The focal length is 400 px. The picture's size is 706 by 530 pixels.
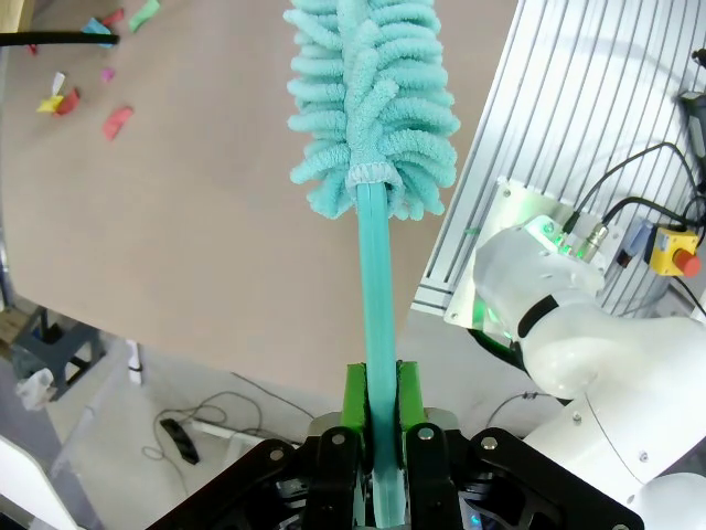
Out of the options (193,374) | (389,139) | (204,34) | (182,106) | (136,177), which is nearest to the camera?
(389,139)

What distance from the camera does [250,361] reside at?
1.677 feet

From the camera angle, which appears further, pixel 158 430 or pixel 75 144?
pixel 158 430

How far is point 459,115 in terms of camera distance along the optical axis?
0.367m

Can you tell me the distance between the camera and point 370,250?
125 mm

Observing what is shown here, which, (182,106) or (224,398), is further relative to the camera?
(224,398)

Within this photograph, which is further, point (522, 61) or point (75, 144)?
point (522, 61)

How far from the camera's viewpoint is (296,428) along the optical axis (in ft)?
5.888

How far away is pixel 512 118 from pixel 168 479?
267.7 cm

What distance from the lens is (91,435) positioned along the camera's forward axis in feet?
6.618

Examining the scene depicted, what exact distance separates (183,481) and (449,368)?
1824 millimetres

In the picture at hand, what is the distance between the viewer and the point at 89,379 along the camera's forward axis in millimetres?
1763

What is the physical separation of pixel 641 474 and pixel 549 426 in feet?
0.317

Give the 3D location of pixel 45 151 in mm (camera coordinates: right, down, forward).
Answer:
(-394, -152, 381)

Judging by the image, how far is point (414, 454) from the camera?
0.308 ft

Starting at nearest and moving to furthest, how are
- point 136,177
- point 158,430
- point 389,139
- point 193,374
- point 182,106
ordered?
point 389,139
point 182,106
point 136,177
point 193,374
point 158,430

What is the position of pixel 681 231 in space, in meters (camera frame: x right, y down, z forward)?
(0.547, -0.069, 0.518)

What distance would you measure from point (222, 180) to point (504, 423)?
1.788 metres

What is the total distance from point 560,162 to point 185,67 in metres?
0.499

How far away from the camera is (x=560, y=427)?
289mm

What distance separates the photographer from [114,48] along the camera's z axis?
0.331 meters

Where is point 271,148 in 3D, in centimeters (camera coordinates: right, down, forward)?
(-8.6, -12.5, 38.6)

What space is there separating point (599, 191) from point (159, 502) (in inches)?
123.50
